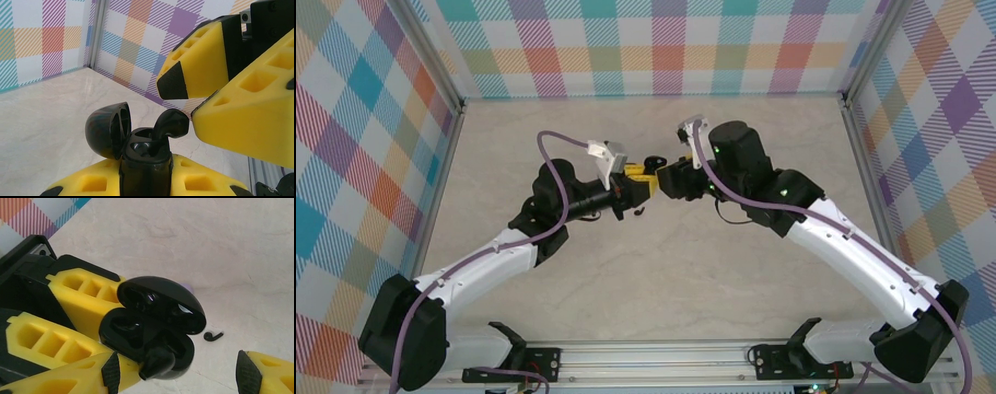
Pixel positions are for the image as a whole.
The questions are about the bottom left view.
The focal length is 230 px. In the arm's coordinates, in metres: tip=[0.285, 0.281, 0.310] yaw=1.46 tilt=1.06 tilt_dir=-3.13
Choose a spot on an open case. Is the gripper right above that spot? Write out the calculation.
Open case: at (152, 323)
Where the gripper would land: (185, 373)
Error right in the image: about -0.015 m
Error up in the image: about 0.024 m
Image right, in the arm's axes = (cos(yaw), sin(yaw)) = (cos(1.46), sin(1.46)) = (0.111, 0.994)
Image up, in the arm's axes = (-sin(yaw), cos(yaw)) = (-0.994, 0.111)
Move = error right * image right + error up * image up = -0.015 * (0.111, 0.994) + 0.024 * (-0.994, 0.111) = (-0.026, -0.012) m
New position = tip + move = (0.285, 0.281) + (-0.026, -0.012) = (0.259, 0.269) m
Distance to move = sqrt((-0.026)^2 + (-0.012)^2) = 0.029 m
Lined up (within 0.02 m)? 0.029 >= 0.02, so no
